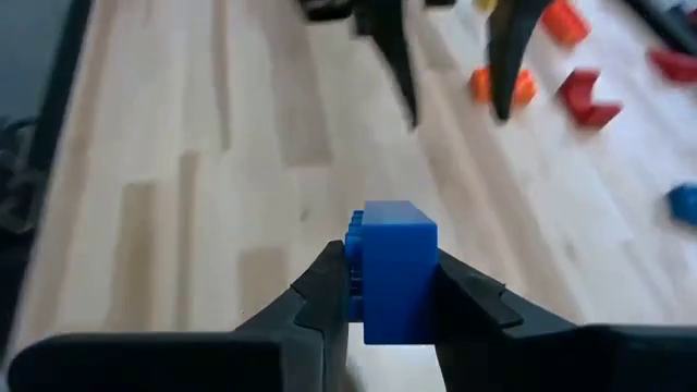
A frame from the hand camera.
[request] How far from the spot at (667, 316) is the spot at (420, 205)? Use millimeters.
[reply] Approximately 218 mm.
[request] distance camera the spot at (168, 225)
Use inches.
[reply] Around 10.8 in.
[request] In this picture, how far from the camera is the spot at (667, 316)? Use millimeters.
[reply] 286 mm from the camera.
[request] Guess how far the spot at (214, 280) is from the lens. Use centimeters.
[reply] I'd say 25.9 cm.
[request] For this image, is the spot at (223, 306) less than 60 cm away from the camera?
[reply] Yes.
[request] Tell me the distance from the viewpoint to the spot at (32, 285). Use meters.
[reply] 0.242 m, roughly.
